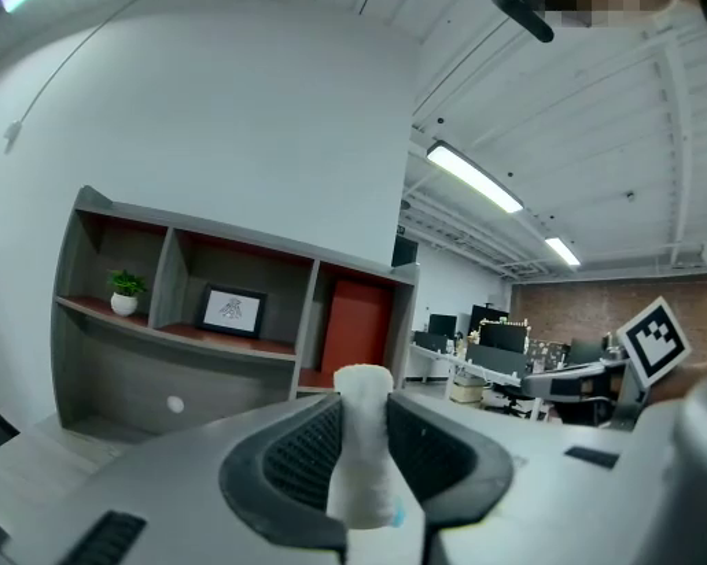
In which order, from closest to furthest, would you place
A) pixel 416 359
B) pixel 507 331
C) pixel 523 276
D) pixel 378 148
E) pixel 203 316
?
pixel 203 316 → pixel 378 148 → pixel 507 331 → pixel 416 359 → pixel 523 276

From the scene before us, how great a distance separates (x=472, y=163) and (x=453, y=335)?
2.31 metres

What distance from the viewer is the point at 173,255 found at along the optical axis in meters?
0.37

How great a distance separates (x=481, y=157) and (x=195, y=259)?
2.49 meters

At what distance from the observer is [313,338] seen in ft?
1.79

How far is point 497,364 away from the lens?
6.166ft

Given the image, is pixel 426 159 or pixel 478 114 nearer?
pixel 478 114

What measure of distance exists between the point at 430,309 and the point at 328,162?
3.73 meters

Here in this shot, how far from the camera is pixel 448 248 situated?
4.01 metres

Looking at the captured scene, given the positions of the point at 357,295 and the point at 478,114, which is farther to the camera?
the point at 478,114

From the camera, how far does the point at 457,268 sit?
163.36 inches

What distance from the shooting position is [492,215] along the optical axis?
2672mm

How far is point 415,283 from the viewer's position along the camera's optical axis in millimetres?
517

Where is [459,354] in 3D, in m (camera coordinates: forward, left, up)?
(2.503, -1.420, -0.971)

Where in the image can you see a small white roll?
(363, 450)

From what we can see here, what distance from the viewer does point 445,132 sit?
162.6cm

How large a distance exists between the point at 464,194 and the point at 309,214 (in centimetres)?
260.3

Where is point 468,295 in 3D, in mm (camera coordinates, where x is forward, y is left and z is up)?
(4183, -2538, -277)
